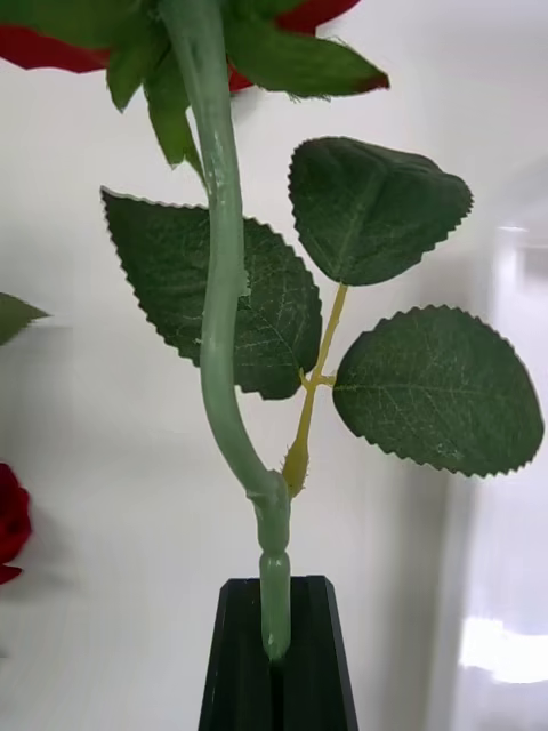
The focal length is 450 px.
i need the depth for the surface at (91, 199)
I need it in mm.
249 millimeters, roughly.
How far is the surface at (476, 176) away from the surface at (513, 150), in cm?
About 2.4 centimeters.
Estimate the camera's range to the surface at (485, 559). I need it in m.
0.251 meters or so.
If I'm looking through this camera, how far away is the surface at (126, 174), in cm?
About 24.7 centimeters from the camera.
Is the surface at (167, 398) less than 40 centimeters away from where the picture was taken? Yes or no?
yes
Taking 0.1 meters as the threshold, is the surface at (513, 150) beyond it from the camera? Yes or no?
yes
